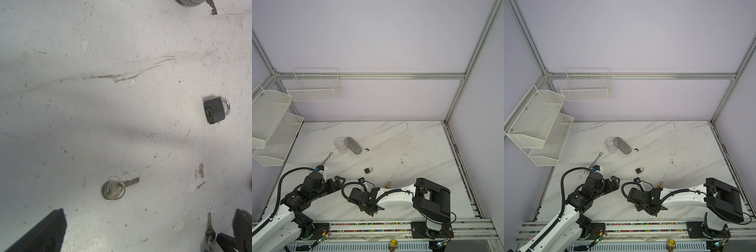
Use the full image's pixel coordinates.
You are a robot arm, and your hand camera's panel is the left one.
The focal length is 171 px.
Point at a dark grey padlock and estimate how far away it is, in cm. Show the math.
Position in the image: (215, 109)
Edge pixels: (214, 98), (220, 120)
Size in the image = sqrt((220 - 214)**2 + (120 - 98)**2) = 23 px
Physical size ~ 3.2 cm
Distance = focal length * physical size / size in the image = 171 * 3.2 / 23 = 23.8 cm
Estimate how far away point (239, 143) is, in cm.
28.6
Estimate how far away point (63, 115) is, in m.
0.15
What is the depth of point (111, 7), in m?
0.18
